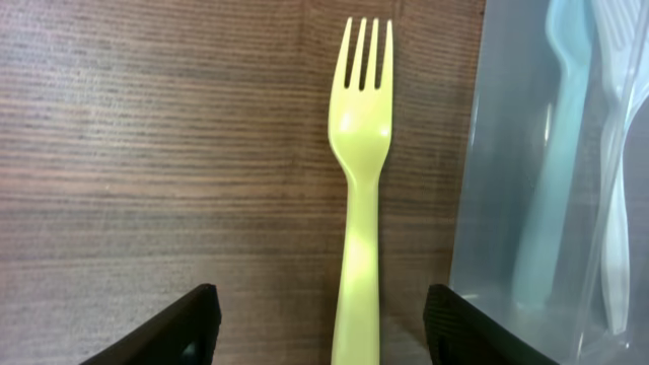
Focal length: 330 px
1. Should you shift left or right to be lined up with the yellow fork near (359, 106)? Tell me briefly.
Should be right.
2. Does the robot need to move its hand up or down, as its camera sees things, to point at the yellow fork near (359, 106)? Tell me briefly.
The gripper should go up.
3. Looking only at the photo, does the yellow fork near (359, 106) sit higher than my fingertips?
Yes.
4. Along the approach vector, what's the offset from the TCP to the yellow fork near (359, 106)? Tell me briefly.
Roughly 5.8 cm.
